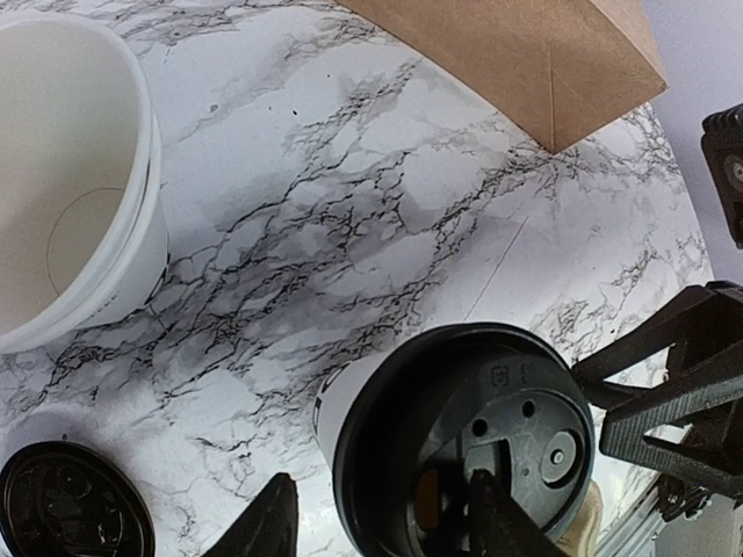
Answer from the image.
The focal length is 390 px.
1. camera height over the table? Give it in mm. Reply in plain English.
The camera is 204 mm above the table.
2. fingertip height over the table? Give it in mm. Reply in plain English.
To bring its tips level with the table, the hand must descend 111 mm.
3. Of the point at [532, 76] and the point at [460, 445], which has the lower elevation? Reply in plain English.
The one that's lower is the point at [532, 76].
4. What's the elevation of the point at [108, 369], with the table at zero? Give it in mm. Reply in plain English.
Measured up from the table, the point at [108, 369] is at 0 mm.
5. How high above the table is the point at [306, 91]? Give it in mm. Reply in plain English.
Measured up from the table, the point at [306, 91] is at 0 mm.
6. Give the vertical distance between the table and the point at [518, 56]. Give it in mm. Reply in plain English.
Measured up from the table, the point at [518, 56] is at 50 mm.
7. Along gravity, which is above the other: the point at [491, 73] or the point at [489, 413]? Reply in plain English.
The one that's higher is the point at [489, 413].
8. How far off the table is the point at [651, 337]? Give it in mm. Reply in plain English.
The point at [651, 337] is 118 mm above the table.
